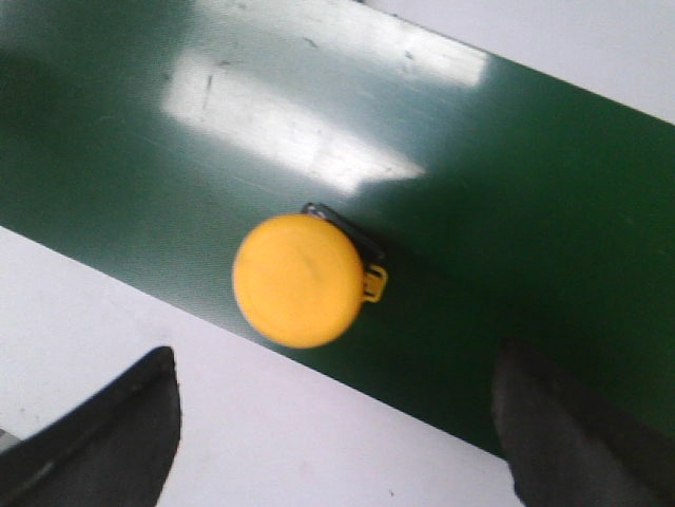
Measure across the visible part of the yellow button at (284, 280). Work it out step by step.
Actual span ≈ 4.1 cm
Opposite edges: (233, 280), (363, 280)
Span in pixels = 363 - 233 = 130 px
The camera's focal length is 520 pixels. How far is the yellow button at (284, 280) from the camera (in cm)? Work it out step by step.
Depth = focal length * actual span / span in pixels = 520 * 4.1 / 130 = 16.4 cm
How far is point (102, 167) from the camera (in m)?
0.226
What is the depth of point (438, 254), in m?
0.211
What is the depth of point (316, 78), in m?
0.213
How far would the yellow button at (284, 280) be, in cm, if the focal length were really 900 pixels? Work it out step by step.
Depth = focal length * actual span / span in pixels = 900 * 4.1 / 130 = 28.4 cm
